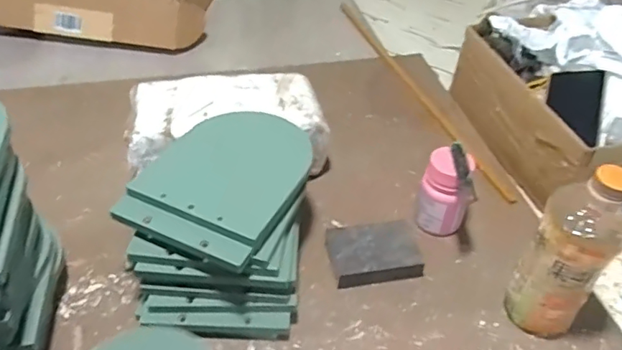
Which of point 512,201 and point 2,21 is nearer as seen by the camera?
point 512,201

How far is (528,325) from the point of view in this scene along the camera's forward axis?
1.801ft

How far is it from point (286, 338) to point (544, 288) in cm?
25.6

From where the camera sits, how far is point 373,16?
111.7 centimetres

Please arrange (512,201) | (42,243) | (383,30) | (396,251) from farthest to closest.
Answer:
(383,30) → (512,201) → (396,251) → (42,243)

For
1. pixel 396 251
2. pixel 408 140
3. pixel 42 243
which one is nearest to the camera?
pixel 42 243

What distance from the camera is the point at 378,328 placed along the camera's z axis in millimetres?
557

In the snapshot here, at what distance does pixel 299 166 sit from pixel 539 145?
0.349 metres

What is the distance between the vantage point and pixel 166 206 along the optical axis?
0.510 m

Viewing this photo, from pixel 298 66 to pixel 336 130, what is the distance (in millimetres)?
199

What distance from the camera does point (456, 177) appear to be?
595 mm

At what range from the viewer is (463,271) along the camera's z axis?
0.621 meters

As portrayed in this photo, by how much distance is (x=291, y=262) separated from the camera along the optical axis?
530mm

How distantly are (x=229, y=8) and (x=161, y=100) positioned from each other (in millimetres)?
478

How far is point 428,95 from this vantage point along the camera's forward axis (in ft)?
2.942

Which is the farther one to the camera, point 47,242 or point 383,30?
point 383,30

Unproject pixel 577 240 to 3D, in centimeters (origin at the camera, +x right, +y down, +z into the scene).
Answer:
(22.8, 5.6, 45.9)

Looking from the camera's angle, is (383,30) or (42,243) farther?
(383,30)

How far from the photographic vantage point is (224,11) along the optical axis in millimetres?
1059

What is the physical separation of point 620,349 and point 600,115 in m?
0.332

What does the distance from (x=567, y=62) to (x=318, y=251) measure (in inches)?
18.83

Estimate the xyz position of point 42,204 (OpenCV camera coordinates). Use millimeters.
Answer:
(-334, 37, 665)

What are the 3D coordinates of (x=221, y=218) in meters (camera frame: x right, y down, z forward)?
(-0.084, 0.041, 0.501)
